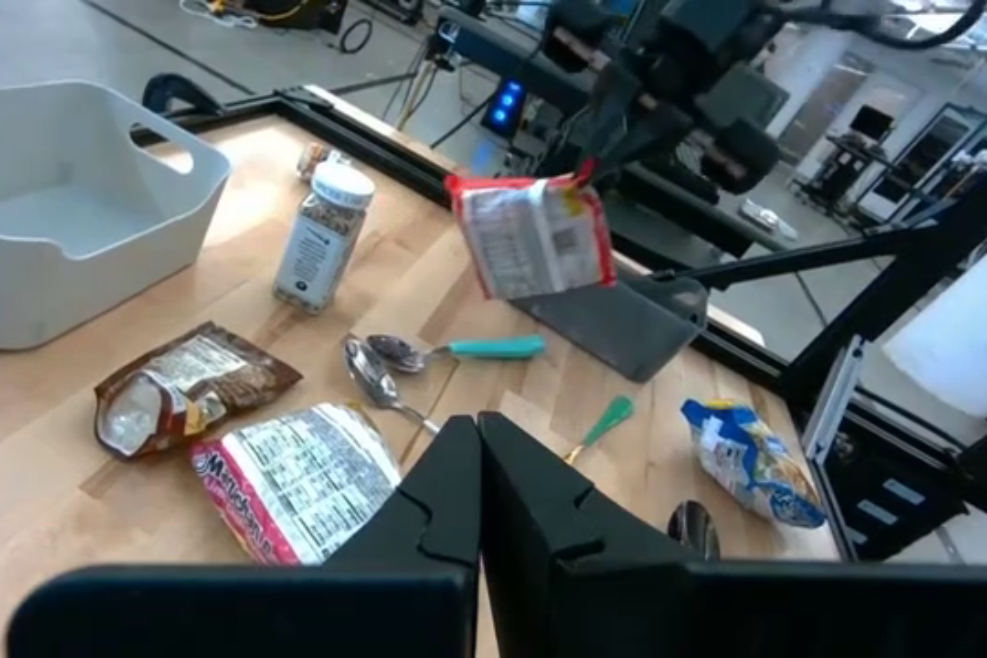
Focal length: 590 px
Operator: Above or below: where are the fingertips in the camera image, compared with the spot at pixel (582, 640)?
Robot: above
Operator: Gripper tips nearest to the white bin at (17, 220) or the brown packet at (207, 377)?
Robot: the brown packet
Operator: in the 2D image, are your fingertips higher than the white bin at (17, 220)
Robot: no
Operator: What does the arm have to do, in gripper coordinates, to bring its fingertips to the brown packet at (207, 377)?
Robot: left by 136 mm, down by 88 mm, forward by 224 mm
